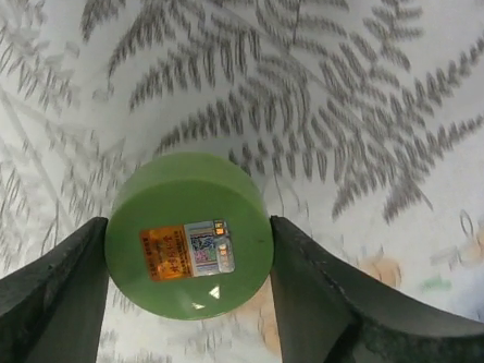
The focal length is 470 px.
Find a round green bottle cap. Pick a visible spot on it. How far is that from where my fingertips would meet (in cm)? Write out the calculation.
Where the fingertips would meet: at (188, 228), depth: about 14.9 cm
Round green bottle cap: at (188, 243), depth: about 12.6 cm
Ahead = object depth - fingertip depth = 12.6 - 14.9 = -2.3 cm
Right of the fingertips: about 0.0 cm
Down from the fingertips: about 0.1 cm
Total distance = sqrt(ahead^2 + right^2 + down^2) = sqrt((-2.3)^2 + 0.0^2 + 0.1^2) = 2.3 cm
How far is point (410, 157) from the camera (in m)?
0.158
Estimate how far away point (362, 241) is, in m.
0.173
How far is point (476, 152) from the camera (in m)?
0.157
